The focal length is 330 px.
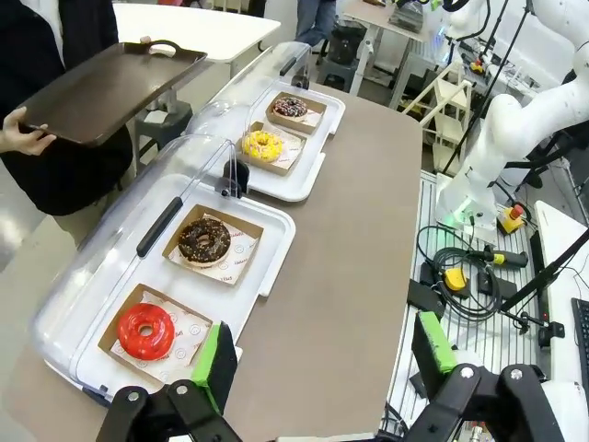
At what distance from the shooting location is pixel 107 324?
46.3 centimetres

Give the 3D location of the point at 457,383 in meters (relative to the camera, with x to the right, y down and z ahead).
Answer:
(0.048, 0.046, 0.082)

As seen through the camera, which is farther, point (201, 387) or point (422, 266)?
point (422, 266)

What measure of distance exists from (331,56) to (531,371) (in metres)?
2.596

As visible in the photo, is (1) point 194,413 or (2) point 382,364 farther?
(2) point 382,364

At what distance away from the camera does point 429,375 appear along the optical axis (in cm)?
10.7

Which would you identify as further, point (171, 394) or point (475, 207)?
point (475, 207)

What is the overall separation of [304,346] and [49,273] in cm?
149.1

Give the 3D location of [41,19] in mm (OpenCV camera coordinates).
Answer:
(-496, -406, 426)

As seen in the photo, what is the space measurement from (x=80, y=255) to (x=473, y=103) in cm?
233.3

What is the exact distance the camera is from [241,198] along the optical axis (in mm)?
654

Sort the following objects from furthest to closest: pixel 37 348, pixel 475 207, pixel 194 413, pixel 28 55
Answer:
1. pixel 475 207
2. pixel 28 55
3. pixel 37 348
4. pixel 194 413

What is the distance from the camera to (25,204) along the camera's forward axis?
5.056ft

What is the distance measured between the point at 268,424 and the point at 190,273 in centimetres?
28.3

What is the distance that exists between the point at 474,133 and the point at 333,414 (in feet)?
6.682

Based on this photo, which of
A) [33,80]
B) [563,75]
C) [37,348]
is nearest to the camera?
[37,348]

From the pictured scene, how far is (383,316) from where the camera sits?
57.3 cm

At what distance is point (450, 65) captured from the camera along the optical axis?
1.747 metres

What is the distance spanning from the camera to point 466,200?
901 mm

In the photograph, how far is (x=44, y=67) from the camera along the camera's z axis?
0.494 metres

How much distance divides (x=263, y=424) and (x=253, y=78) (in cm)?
66.5

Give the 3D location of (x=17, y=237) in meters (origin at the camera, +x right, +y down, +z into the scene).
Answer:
(-1.552, 0.065, 1.414)

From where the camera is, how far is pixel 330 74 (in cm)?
231.2
